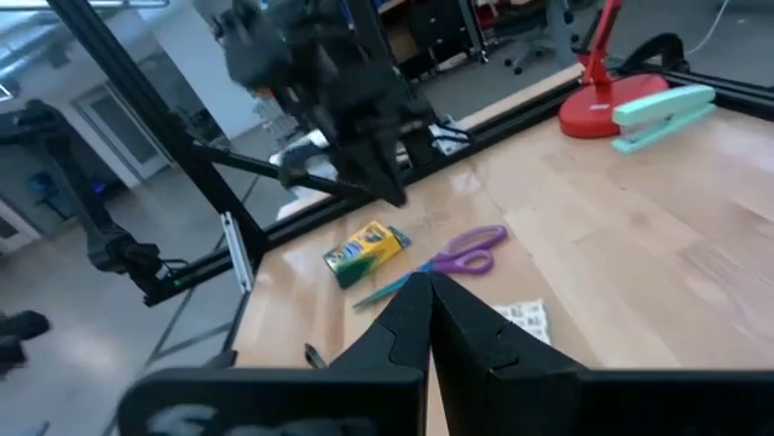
If this image were spun half a turn, would the gripper appear right of the purple scissors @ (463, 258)? Answer in JSON. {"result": "yes"}
Turned upside down, would this picture show the purple scissors on the gripper's right? Answer in JSON. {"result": "no"}
